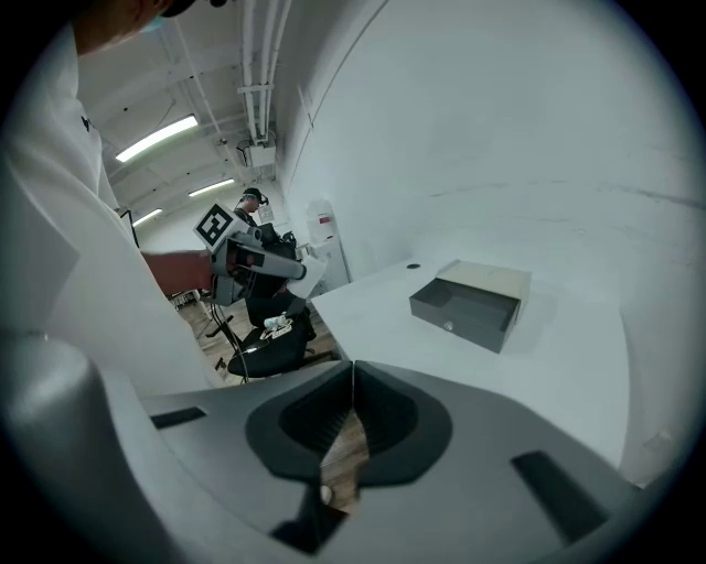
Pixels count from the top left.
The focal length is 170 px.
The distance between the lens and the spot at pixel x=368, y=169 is 842 mm.
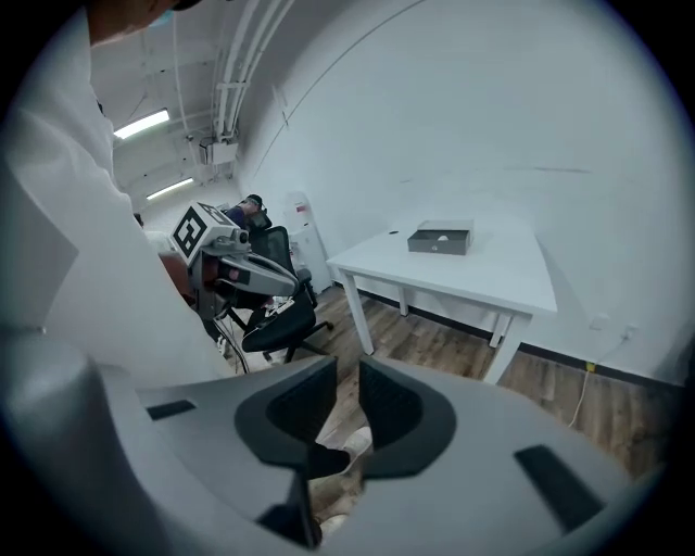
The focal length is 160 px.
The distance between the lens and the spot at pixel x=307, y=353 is 1199 mm.
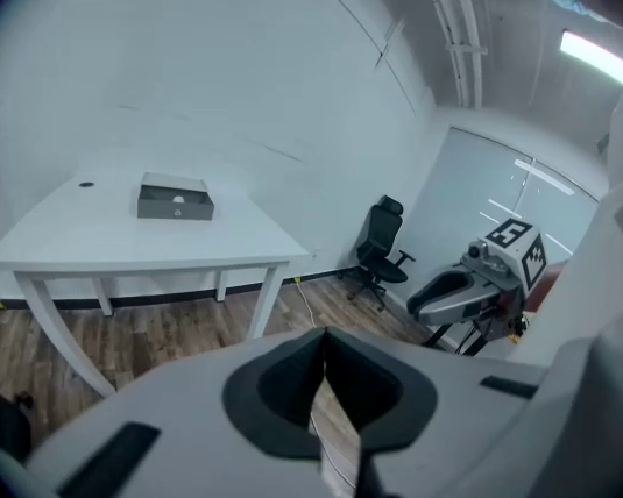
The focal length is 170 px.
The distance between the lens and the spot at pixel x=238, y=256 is 403 mm.
